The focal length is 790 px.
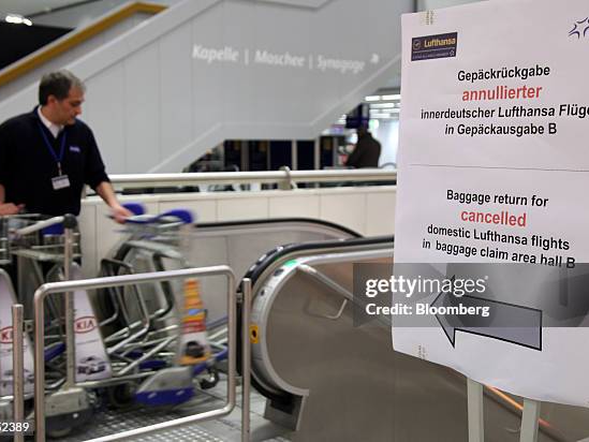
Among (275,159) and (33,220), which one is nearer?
(33,220)

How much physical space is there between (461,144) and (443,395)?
322 cm

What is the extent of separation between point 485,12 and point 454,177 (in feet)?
1.50

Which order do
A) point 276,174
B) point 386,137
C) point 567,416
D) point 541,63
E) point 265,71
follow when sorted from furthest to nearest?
1. point 386,137
2. point 265,71
3. point 276,174
4. point 567,416
5. point 541,63

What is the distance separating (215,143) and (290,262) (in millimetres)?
3835

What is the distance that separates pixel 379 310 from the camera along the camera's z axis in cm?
482

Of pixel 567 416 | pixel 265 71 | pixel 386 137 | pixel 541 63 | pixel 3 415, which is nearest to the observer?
pixel 541 63

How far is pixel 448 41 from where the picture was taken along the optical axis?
222cm

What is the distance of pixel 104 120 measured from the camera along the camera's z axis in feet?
23.6

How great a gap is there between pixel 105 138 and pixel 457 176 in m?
5.48

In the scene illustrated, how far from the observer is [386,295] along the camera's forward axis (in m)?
4.95

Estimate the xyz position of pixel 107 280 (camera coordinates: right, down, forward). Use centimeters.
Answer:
(-82, 26, 345)

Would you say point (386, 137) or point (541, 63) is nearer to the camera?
point (541, 63)

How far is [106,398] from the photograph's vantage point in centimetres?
484

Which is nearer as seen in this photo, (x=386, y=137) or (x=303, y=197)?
(x=303, y=197)

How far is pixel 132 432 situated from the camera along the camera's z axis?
350cm

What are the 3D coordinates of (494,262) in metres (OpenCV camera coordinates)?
(0.55, 0.11, 2.17)

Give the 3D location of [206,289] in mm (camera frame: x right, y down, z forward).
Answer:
(-649, 502, 5808)

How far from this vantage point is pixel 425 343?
92.9 inches

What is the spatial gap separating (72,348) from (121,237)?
4.82ft

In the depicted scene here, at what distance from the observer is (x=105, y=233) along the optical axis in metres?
5.58

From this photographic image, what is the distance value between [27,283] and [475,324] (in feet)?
10.5

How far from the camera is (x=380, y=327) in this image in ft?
15.8
